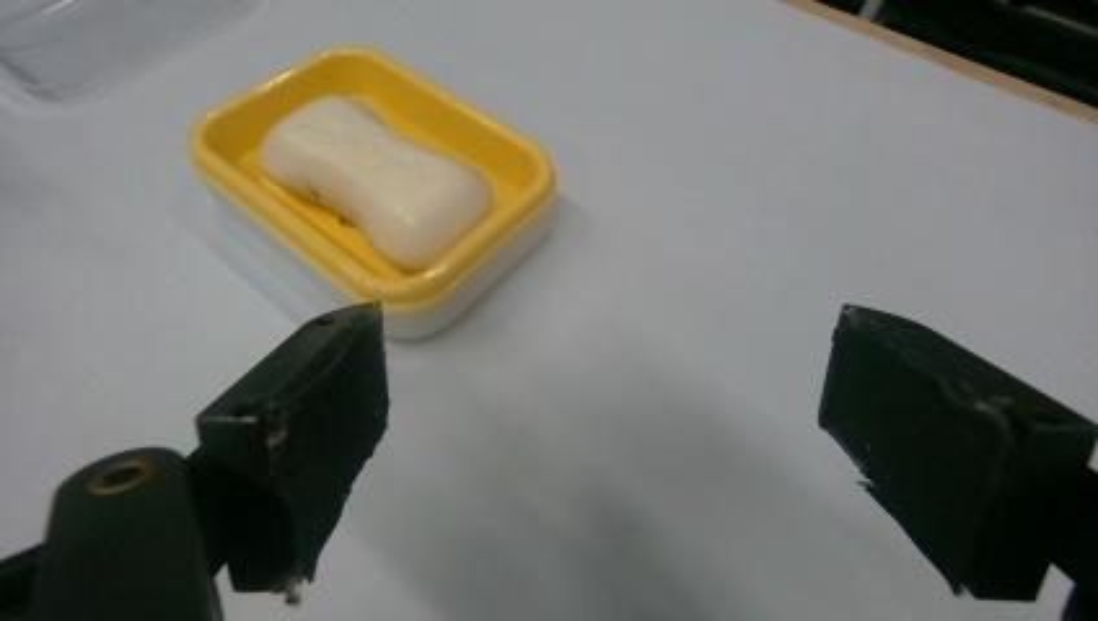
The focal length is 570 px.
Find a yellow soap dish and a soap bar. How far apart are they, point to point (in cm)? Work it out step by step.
Yellow soap dish: pixel (425, 296), depth ≈ 18.5 cm
Soap bar: pixel (410, 195), depth ≈ 19.9 cm
Offset across the image ≈ 3.7 cm
Depth offset = 19.9 - 18.5 = 1.4 cm
Straight-line distance = sqrt(offset across the image^2 + depth offset^2) = sqrt(3.7^2 + 1.4^2) = 4.0 cm
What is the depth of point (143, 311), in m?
0.21
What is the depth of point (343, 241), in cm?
21.2
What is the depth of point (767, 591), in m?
0.17
